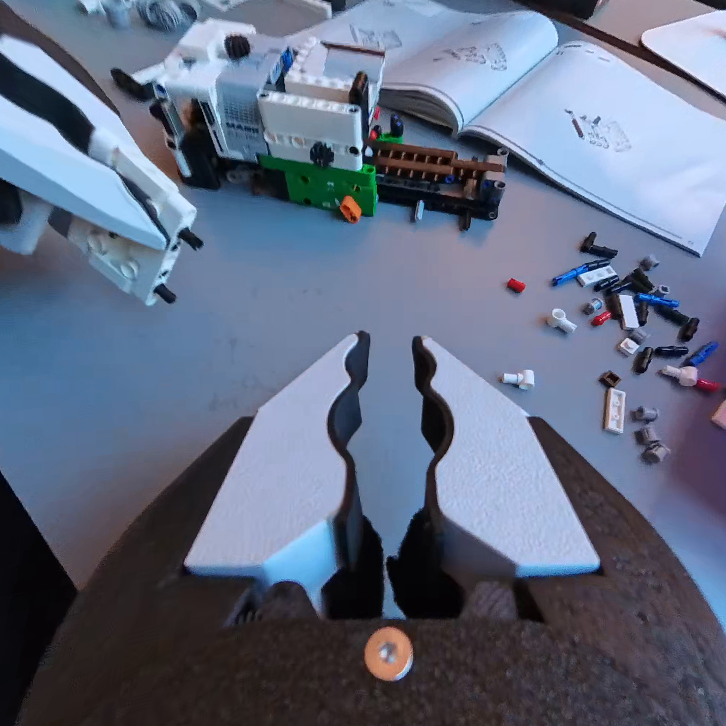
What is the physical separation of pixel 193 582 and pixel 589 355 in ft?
0.712

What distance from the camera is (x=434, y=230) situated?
0.260 metres

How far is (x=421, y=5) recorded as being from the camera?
41.0 centimetres

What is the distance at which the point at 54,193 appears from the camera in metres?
0.151

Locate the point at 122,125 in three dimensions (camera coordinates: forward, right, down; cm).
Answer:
(18.2, -9.9, -9.9)

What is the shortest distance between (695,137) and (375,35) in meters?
0.291

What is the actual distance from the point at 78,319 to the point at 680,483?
12.50 inches

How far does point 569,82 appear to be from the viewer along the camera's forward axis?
32.5 centimetres

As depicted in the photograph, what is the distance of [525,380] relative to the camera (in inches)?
7.71

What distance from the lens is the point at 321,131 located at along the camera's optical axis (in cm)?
22.4

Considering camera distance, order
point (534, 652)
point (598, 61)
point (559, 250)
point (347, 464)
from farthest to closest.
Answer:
1. point (598, 61)
2. point (559, 250)
3. point (347, 464)
4. point (534, 652)

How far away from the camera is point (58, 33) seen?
376mm

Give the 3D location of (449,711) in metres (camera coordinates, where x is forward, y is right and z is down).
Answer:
(0.042, 0.010, 0.039)

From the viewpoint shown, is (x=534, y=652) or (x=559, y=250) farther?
(x=559, y=250)

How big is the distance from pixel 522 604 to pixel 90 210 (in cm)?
17.9

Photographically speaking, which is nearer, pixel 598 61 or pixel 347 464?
pixel 347 464

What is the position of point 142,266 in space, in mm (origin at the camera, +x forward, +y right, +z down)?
(177, -90, -39)

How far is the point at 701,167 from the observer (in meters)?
0.289

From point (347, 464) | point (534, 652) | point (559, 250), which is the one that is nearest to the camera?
point (534, 652)

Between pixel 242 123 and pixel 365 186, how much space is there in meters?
0.074

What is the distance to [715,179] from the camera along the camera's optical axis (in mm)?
284

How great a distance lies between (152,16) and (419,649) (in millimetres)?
503
